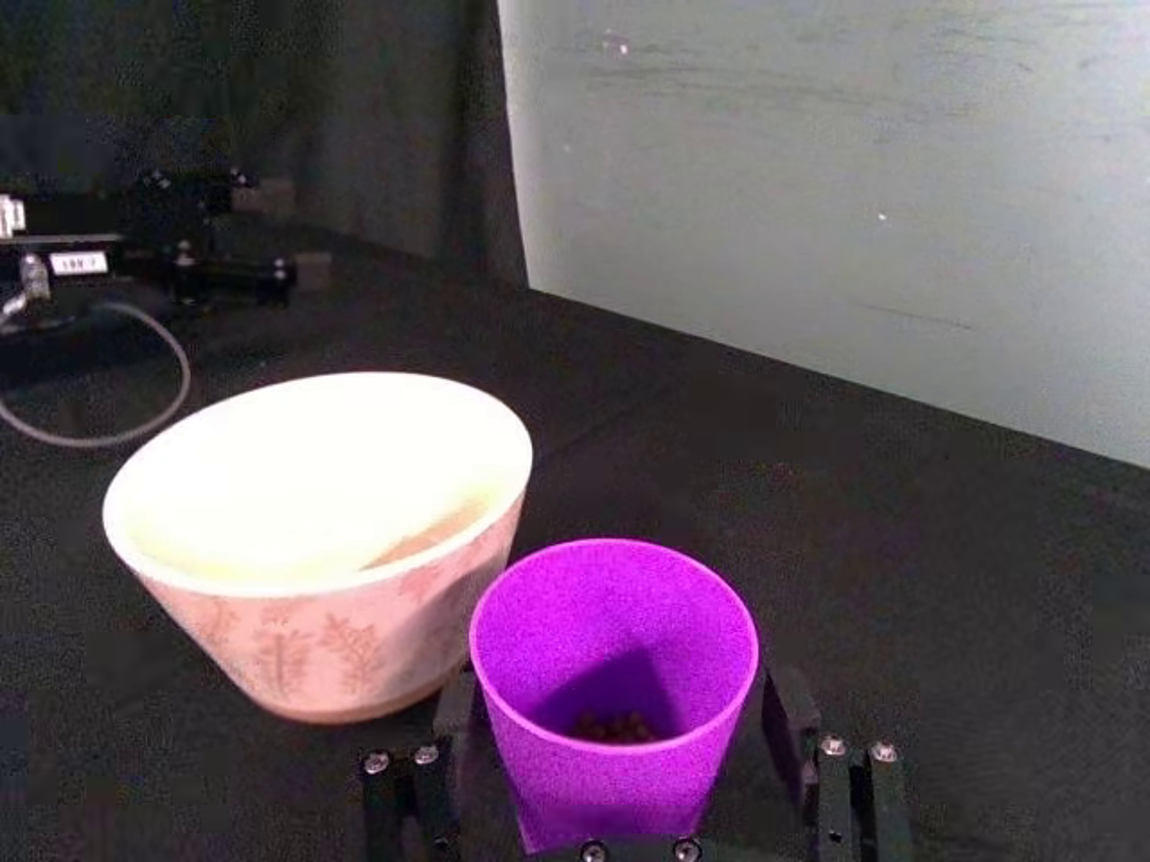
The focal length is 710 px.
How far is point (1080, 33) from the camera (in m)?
0.543
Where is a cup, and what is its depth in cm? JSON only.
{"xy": [613, 681], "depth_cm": 17.0}
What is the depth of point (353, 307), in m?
0.583
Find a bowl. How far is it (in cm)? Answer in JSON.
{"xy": [324, 521], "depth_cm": 29.5}
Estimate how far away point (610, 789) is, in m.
0.143
